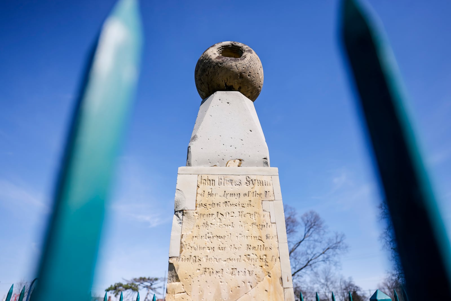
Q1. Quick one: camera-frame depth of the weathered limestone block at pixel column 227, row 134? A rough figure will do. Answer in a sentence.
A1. The camera sees the weathered limestone block at pixel column 227, row 134 at a depth of 170 centimetres.

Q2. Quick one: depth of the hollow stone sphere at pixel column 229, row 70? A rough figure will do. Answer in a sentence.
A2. The camera sees the hollow stone sphere at pixel column 229, row 70 at a depth of 182 centimetres.

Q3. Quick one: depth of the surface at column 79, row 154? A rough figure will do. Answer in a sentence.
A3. The camera sees the surface at column 79, row 154 at a depth of 64 centimetres.

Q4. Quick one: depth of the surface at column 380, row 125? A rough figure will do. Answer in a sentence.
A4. The camera sees the surface at column 380, row 125 at a depth of 61 centimetres.

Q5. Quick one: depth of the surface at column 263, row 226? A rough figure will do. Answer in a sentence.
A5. The camera sees the surface at column 263, row 226 at a depth of 143 centimetres.

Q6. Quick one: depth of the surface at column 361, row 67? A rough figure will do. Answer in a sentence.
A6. The camera sees the surface at column 361, row 67 at a depth of 67 centimetres.

